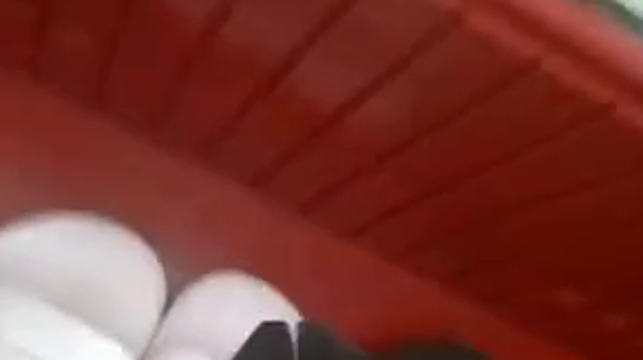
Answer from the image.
**Question:** Checking: how far is the surface at <518, 146> from my camera right now?
**Answer:** ~11.2 inches

**Question:** What's the depth to the surface at <372, 290>?
**Answer:** ~15.7 inches

**Question:** From where this photo was taken, how far away is the surface at <36, 233>?
**Answer:** ~11.7 inches

**Question:** Figure out whether the surface at <297, 65> or the surface at <586, 347> is nearer the camera.
**Answer:** the surface at <297, 65>

**Question:** Guess how far the surface at <416, 38> is from the lens.
**Answer:** ~9.7 inches

